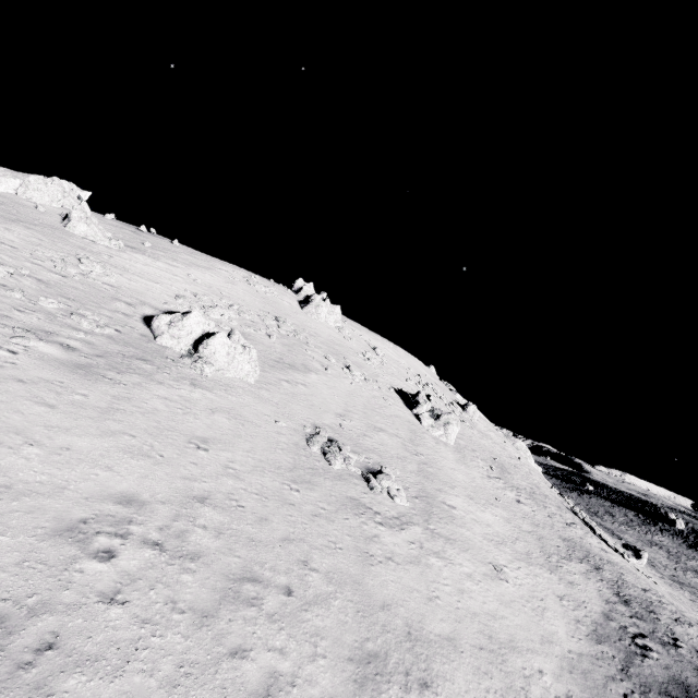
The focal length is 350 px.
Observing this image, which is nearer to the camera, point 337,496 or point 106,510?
point 106,510

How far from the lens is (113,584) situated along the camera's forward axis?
830cm

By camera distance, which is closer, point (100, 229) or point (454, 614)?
point (454, 614)

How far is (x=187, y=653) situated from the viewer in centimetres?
782

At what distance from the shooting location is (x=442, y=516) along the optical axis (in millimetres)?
21297

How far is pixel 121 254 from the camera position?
32031 millimetres

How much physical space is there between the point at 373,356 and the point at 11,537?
42.9m

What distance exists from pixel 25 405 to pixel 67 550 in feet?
20.2

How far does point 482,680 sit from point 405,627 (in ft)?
9.82

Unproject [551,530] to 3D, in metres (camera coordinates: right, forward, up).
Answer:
(16.92, 29.19, -15.19)

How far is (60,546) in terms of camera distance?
842cm

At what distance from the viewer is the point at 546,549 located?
83.3 feet

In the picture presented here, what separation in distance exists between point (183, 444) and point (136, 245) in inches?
1205

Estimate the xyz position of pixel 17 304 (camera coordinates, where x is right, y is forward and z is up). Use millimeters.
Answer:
(-16198, 17078, 2161)

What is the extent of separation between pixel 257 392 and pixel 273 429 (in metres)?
3.71

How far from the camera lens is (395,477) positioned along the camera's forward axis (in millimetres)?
22500

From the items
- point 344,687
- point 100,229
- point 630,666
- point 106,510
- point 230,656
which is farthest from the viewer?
point 100,229

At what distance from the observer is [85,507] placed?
9680mm

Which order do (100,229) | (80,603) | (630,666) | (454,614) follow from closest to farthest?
1. (80,603)
2. (454,614)
3. (630,666)
4. (100,229)

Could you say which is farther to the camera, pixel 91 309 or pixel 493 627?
pixel 91 309

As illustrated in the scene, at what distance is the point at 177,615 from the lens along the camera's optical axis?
27.6 ft

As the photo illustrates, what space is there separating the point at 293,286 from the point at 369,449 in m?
35.6

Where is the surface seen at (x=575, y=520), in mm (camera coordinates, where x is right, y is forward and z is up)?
(23182, 35750, -17596)
